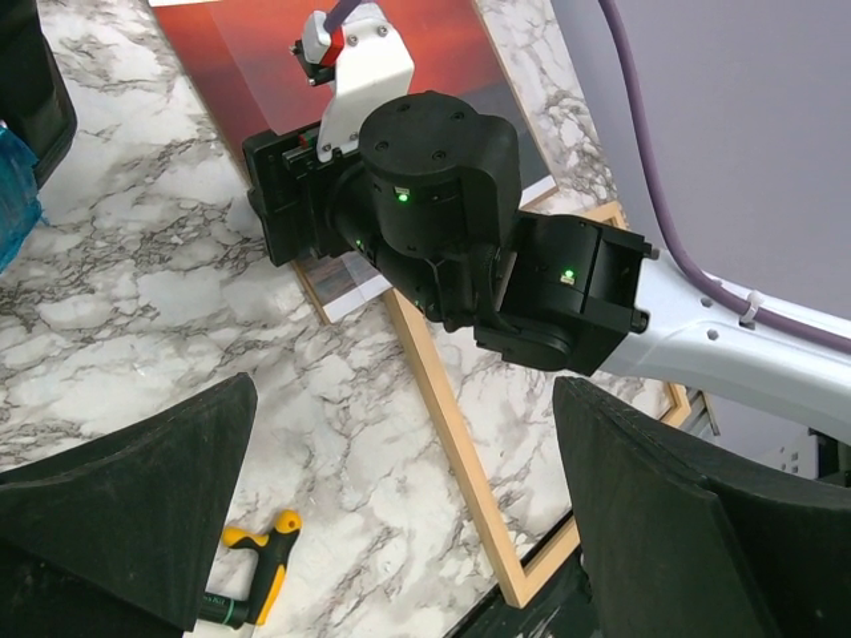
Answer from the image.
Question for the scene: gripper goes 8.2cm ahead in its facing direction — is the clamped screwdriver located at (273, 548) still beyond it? no
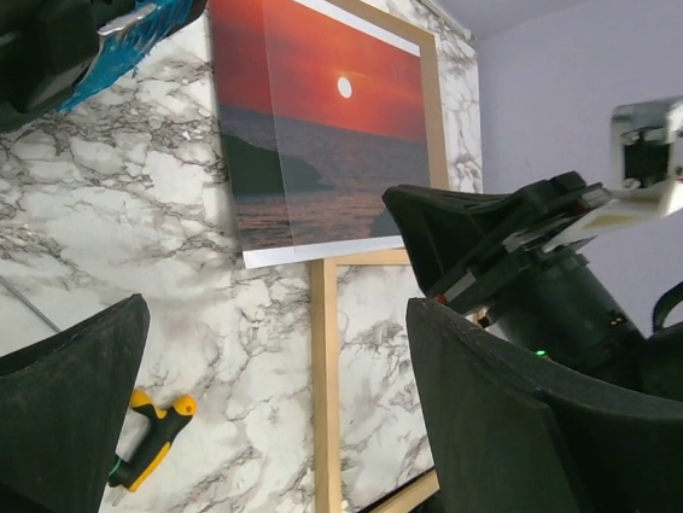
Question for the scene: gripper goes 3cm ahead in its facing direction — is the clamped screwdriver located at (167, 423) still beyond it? yes
